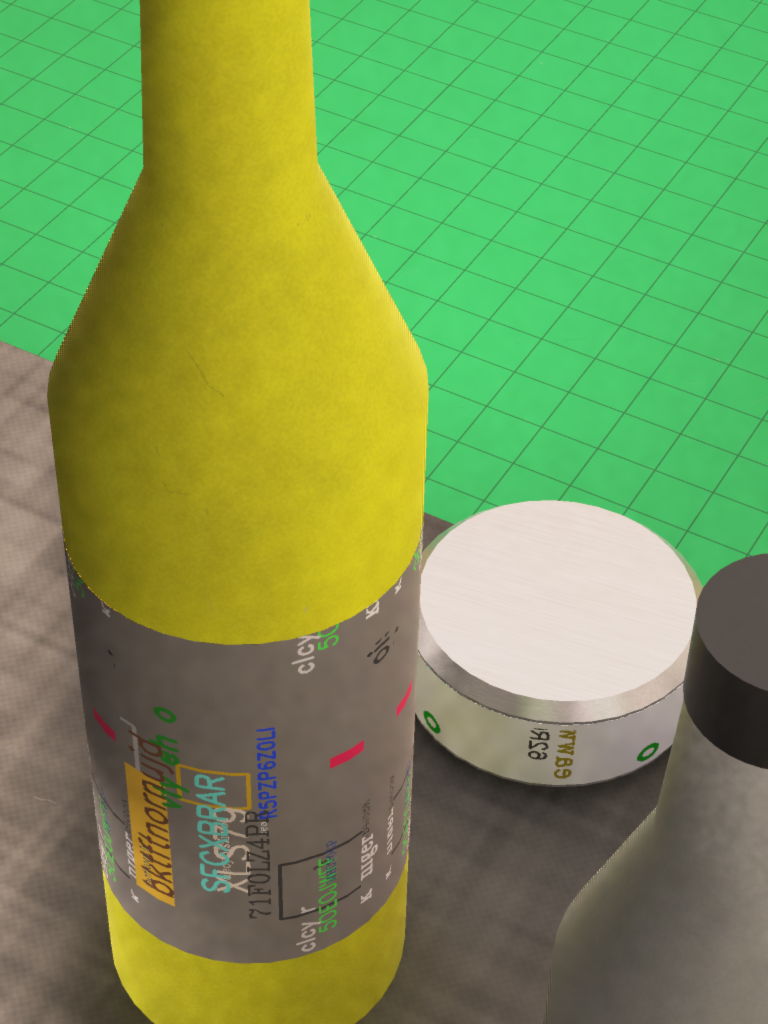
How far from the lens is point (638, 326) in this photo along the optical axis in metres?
1.769

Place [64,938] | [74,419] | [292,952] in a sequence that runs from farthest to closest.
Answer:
[64,938]
[292,952]
[74,419]

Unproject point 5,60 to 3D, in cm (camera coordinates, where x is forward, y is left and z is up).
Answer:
(203.5, 35.4, 42.2)

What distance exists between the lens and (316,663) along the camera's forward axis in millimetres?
442

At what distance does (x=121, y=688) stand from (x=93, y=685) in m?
0.014

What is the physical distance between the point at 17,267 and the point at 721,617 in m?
1.539

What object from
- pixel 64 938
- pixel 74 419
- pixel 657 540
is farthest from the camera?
pixel 657 540

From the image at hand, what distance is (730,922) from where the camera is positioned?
0.355 m

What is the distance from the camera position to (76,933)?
56.2 cm

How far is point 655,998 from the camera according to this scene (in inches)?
14.43

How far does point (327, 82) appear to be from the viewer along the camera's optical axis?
2018 millimetres

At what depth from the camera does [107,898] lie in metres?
0.534

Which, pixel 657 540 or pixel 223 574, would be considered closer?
pixel 223 574

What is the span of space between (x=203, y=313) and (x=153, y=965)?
196 mm

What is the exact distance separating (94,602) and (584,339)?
134.0cm

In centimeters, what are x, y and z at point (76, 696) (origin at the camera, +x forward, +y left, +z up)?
(62.0, 8.8, -5.3)

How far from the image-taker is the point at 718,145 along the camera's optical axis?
195.7 centimetres

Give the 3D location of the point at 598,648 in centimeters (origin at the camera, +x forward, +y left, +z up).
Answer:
(58.9, -5.8, -3.7)

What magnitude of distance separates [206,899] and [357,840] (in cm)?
3.7

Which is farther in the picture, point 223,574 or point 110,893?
point 110,893

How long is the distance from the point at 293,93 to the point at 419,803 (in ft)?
0.874

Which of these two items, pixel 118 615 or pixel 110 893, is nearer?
pixel 118 615

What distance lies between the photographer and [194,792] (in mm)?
467
